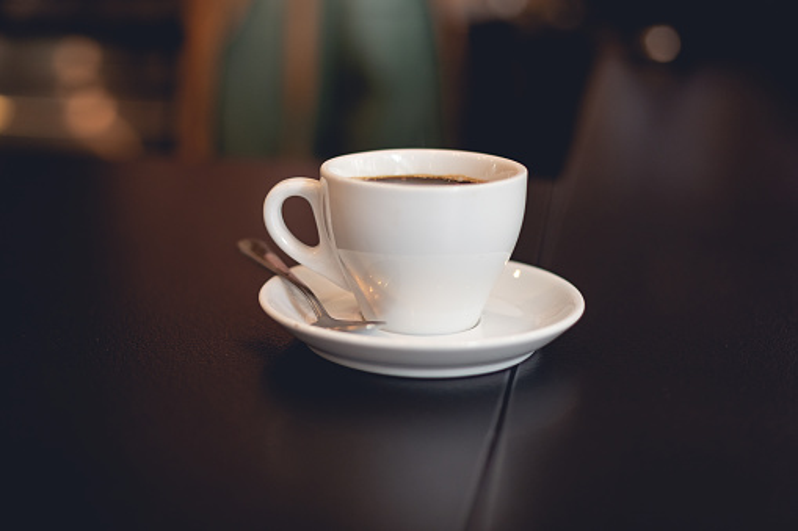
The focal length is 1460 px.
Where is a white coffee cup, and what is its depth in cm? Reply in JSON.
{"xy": [408, 234], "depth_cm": 61.7}
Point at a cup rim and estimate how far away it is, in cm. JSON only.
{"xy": [406, 151], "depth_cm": 67.7}
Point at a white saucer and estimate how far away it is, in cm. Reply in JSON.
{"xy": [435, 356], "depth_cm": 57.6}
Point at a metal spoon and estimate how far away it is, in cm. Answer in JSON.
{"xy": [309, 295], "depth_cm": 66.7}
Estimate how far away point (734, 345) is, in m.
0.64
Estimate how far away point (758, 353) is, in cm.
62.7
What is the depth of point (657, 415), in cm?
56.1
